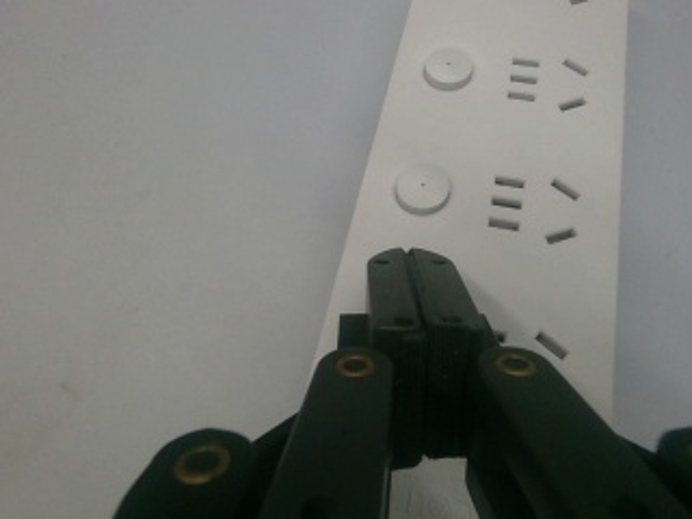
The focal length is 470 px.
What is the distance between the camera and pixel (251, 312), in cm?
15.2 centimetres
Check whether pixel (280, 156) lies at a greater depth than pixel (504, 46). Return a boolean.
True
What distance separates pixel (500, 455) from the camera, in cm?
6.3 centimetres
what is distance of pixel (491, 373) to the camera
Answer in cm.
6.9 centimetres
Find which of pixel (338, 109) and pixel (684, 407) lies farther from the camera.
Pixel (338, 109)
Judging from the image, how far is pixel (500, 455) from pixel (251, 312), in cm?
10.3 centimetres
